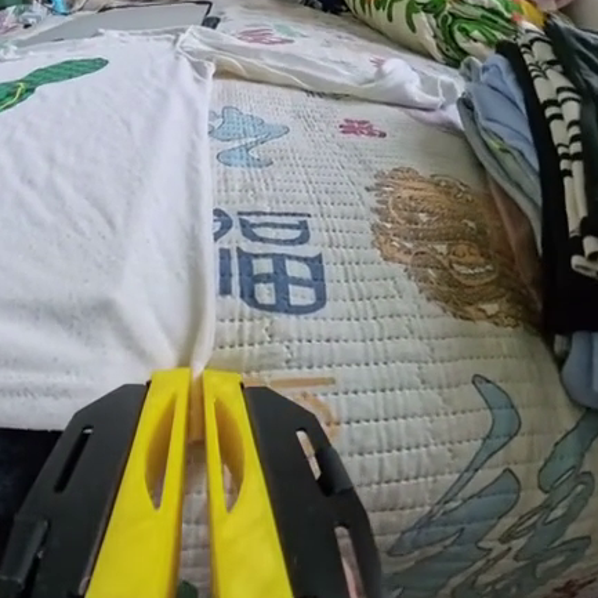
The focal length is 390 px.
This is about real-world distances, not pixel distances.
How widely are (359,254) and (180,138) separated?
0.175m

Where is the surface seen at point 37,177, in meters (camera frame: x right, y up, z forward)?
(-0.183, 0.100, 0.239)

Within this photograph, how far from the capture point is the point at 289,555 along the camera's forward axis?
0.060 metres

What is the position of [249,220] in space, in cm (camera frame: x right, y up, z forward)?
(-3.2, 5.3, 26.1)

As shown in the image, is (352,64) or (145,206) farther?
(352,64)

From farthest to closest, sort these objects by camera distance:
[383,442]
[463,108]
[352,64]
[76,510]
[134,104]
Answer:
[352,64], [463,108], [134,104], [383,442], [76,510]

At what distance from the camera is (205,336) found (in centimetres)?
18.2

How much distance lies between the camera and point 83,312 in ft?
0.536

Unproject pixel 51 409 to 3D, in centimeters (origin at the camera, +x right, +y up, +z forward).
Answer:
(-10.4, -4.4, 13.6)

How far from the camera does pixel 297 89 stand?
484 millimetres

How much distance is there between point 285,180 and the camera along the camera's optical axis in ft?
1.007

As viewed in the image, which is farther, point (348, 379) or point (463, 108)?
point (463, 108)

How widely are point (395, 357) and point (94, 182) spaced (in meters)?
0.222

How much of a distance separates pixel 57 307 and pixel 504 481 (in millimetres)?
250

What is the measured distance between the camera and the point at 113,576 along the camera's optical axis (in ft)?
0.160

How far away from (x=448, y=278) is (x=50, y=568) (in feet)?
0.882

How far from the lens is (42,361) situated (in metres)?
0.144

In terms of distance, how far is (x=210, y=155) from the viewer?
0.321 metres

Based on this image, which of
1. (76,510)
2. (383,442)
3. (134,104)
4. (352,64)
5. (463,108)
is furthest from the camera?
(352,64)

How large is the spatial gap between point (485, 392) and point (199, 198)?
0.209m

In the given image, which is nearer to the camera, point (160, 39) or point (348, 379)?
point (348, 379)

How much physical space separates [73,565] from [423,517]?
0.577ft

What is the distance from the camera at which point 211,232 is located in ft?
0.757
